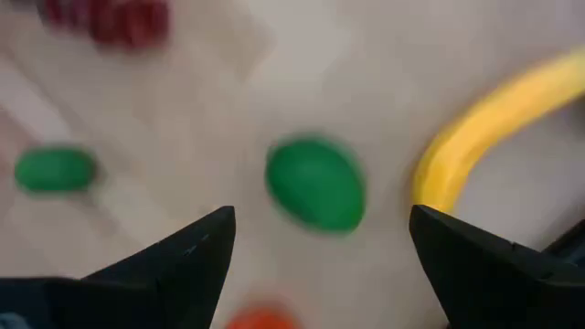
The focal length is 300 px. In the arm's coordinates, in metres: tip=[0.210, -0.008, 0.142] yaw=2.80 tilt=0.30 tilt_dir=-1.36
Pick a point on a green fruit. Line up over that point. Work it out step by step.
Green fruit: at (313, 176)
Where the gripper would land: (330, 180)
Error right in the image ~ -0.011 m
Error up in the image ~ 0.002 m
Image right, in the arm's axes = (cos(yaw), sin(yaw)) = (cos(2.80), sin(2.80)) = (-0.942, 0.335)
Image up, in the arm's axes = (-sin(yaw), cos(yaw)) = (-0.335, -0.942)
Move = error right * image right + error up * image up = -0.011 * (-0.942, 0.335) + 0.002 * (-0.335, -0.942) = (0.010, -0.006) m
New position = tip + move = (0.210, -0.008) + (0.010, -0.006) = (0.220, -0.014) m
Length of the move = sqrt(0.010**2 + (-0.006)**2) = 0.012 m
Lined up to begin with (within 0.02 m)? 0.012 < 0.02, so yes
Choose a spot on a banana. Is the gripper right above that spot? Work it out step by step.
Banana: at (543, 90)
Where the gripper would land: (330, 180)
Error right in the image ~ 0.140 m
Error up in the image ~ 0.062 m
Image right, in the arm's axes = (cos(yaw), sin(yaw)) = (cos(2.80), sin(2.80)) = (-0.942, 0.335)
Image up, in the arm's axes = (-sin(yaw), cos(yaw)) = (-0.335, -0.942)
Move = error right * image right + error up * image up = 0.140 * (-0.942, 0.335) + 0.062 * (-0.335, -0.942) = (-0.153, -0.012) m
New position = tip + move = (0.210, -0.008) + (-0.153, -0.012) = (0.057, -0.020) m
Length of the move = sqrt((-0.153)**2 + (-0.012)**2) = 0.153 m
Lined up (within 0.02 m)? 0.153 >= 0.02, so no
